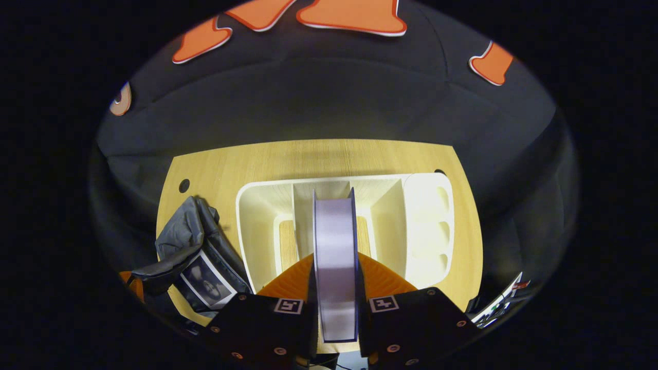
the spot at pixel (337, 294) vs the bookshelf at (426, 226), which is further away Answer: The bookshelf at (426, 226)
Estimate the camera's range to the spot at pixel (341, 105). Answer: 34.1 cm
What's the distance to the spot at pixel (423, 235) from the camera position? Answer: 24.4 cm
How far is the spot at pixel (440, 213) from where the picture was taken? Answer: 24.1 cm
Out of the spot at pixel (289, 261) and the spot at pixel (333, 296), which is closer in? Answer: The spot at pixel (333, 296)
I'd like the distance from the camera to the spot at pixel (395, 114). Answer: 36.8 cm
